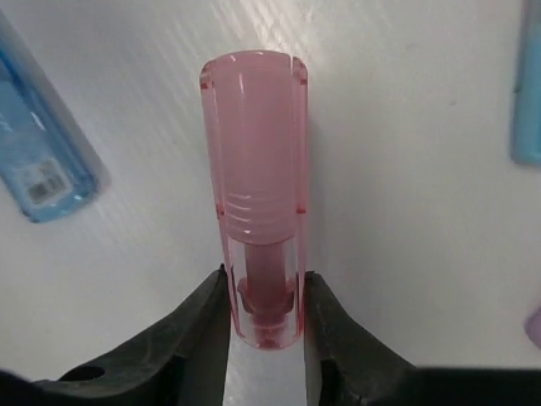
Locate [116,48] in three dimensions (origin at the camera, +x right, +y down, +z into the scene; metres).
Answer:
(-0.053, -0.053, 0.174)

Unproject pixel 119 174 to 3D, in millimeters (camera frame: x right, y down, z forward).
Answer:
(-55, -10, 182)

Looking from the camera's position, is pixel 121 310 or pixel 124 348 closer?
pixel 124 348

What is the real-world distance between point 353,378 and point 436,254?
124mm

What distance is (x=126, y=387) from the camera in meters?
0.065

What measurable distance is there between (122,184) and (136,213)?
1.2 cm

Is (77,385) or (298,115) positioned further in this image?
(298,115)

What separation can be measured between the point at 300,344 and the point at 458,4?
0.136 m

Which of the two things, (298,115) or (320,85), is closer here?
(298,115)

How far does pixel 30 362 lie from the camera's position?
198 mm

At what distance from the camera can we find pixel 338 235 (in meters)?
0.184

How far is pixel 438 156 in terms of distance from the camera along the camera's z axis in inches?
6.99

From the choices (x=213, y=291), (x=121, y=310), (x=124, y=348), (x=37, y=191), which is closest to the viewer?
(x=124, y=348)

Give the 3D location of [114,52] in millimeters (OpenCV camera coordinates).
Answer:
(-54, -52, 174)

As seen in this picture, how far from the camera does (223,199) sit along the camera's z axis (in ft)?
0.412

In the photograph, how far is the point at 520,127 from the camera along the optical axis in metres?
0.169

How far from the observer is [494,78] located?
17.2cm

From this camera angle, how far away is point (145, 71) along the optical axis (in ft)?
0.574

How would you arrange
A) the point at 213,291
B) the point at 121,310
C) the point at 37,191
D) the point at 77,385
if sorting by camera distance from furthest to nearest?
the point at 121,310 > the point at 37,191 > the point at 213,291 > the point at 77,385

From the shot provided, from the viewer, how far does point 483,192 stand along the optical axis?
179mm

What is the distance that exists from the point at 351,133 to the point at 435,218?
0.148 feet

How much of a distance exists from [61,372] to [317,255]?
0.113m
